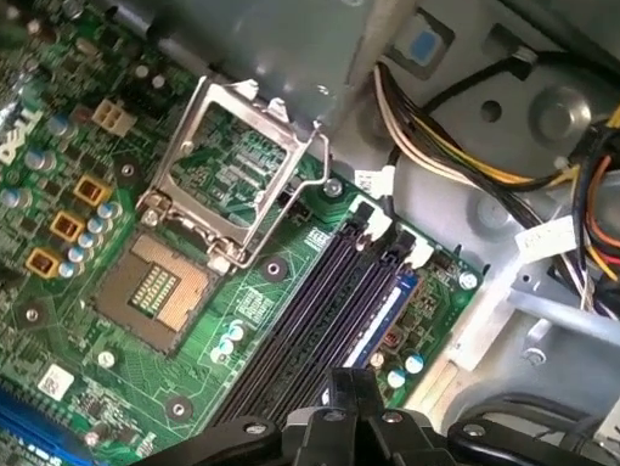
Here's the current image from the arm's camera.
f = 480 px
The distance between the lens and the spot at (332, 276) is twenty centimetres.
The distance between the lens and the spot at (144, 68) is nineteen centimetres.
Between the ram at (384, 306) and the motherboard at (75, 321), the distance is thirteen centimetres.
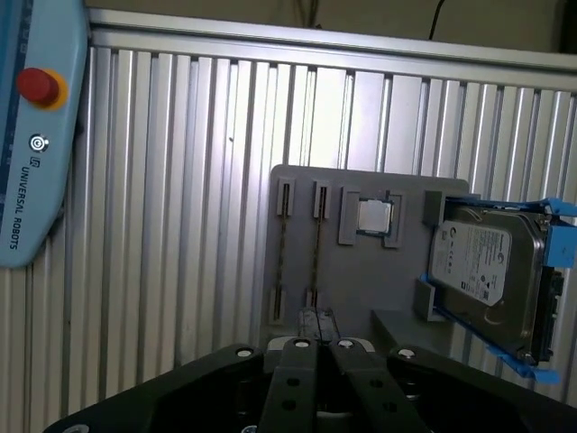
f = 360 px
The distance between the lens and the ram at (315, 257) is thirty-six centimetres.
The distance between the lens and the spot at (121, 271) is thirty-seven centimetres.
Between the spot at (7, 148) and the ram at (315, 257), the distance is thirty-one centimetres.
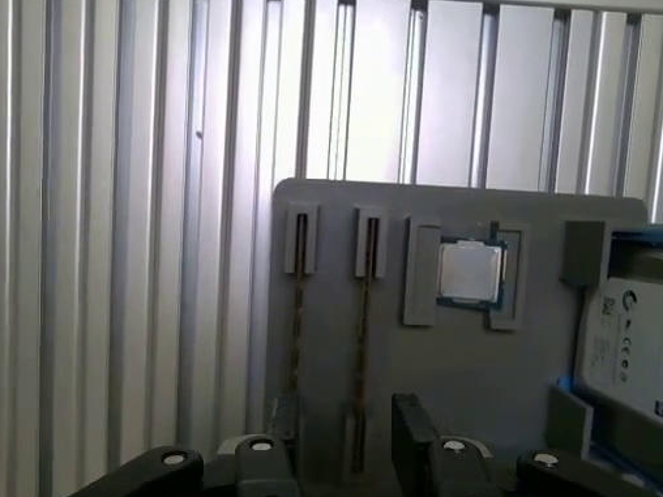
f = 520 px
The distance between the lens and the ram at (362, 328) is twenty-eight centimetres.
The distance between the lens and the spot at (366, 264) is twenty-seven centimetres.
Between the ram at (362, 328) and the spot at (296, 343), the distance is four centimetres.
